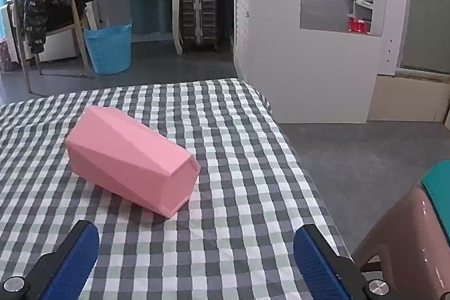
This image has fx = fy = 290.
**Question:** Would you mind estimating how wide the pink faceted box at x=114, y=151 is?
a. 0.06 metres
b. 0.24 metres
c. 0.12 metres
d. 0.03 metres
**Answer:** a. 0.06 metres

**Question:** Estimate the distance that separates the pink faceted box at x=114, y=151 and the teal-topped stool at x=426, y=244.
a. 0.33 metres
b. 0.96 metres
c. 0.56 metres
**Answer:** a. 0.33 metres

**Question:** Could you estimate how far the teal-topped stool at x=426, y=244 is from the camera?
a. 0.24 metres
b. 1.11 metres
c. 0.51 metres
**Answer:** a. 0.24 metres

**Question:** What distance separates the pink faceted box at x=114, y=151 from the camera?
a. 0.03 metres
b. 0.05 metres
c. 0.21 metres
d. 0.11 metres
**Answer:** c. 0.21 metres

